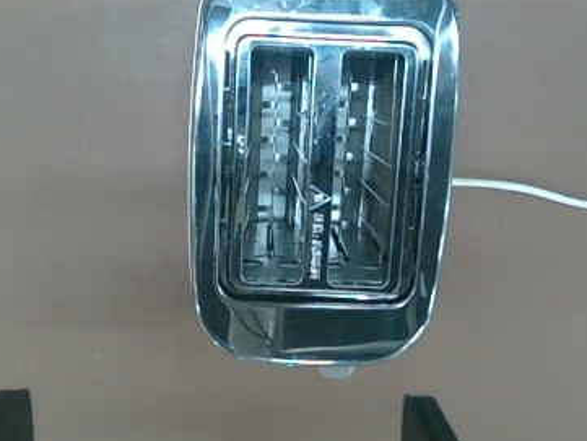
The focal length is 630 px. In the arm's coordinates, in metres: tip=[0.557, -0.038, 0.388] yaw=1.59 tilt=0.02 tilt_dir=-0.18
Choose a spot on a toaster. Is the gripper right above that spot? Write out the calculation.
Toaster: pixel (321, 197)
Where the gripper would land: (244, 232)
Error right in the image ≈ 0.044 m
Error up in the image ≈ 0.022 m
Image right, in the arm's axes = (cos(yaw), sin(yaw)) = (cos(1.59), sin(1.59)) = (-0.019, 1.000)
Image up, in the arm's axes = (-sin(yaw), cos(yaw)) = (-1.000, -0.019)
Move = error right × image right + error up × image up = 0.044 × (-0.019, 1.000) + 0.022 × (-1.000, -0.019) = (-0.023, 0.044) m
Target = tip + move = (0.557, -0.038) + (-0.023, 0.044) = (0.534, 0.006) m
Length of the move = √((-0.023)² + 0.044²) = 0.050 m
Lined up (within 0.02 m)? 0.050 ≥ 0.02, so no
